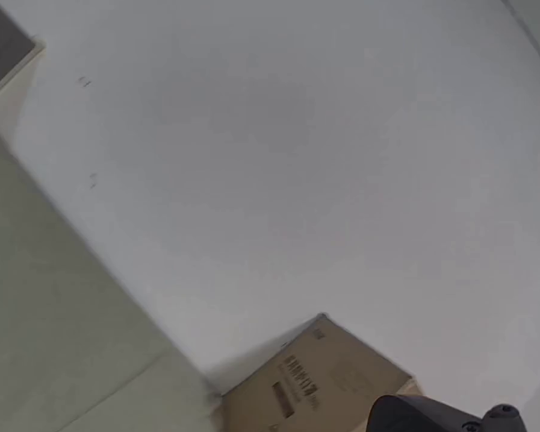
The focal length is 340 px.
Comparing how far the spot at pixel (75, 36) and the spot at pixel (442, 196) are from the camera, the nearer is the spot at pixel (75, 36).
From the viewpoint of this photo, the spot at pixel (155, 411) is 62.7 cm away.
In this photo, of the spot at pixel (242, 377) and the spot at pixel (3, 238), the one closer to the camera is the spot at pixel (3, 238).
